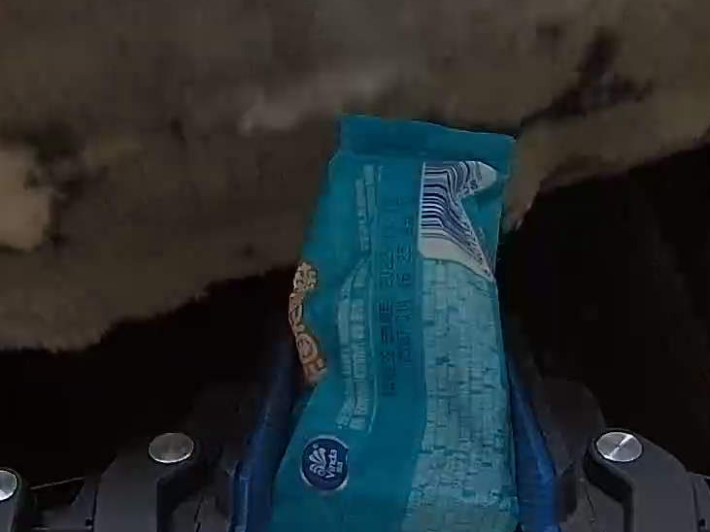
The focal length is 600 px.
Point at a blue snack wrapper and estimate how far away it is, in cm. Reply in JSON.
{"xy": [393, 482], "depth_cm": 8.6}
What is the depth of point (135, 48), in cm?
11.4
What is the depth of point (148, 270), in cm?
18.0
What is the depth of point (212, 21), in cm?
11.7
